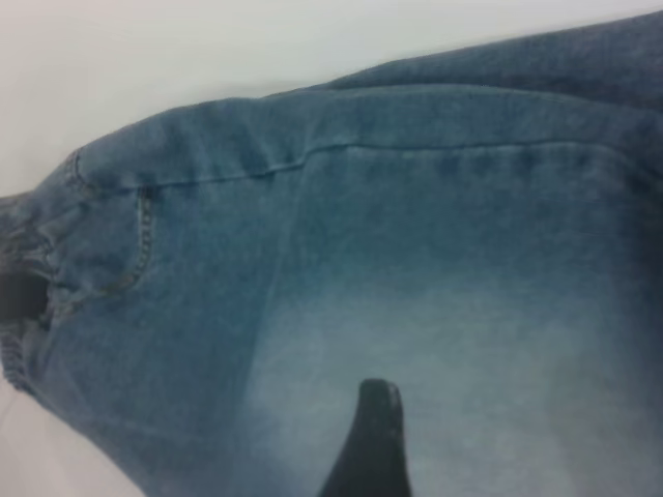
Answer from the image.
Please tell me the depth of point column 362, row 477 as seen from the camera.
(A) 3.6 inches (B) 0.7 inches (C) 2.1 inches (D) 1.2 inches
A
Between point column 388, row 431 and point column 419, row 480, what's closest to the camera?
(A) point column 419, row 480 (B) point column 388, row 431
B
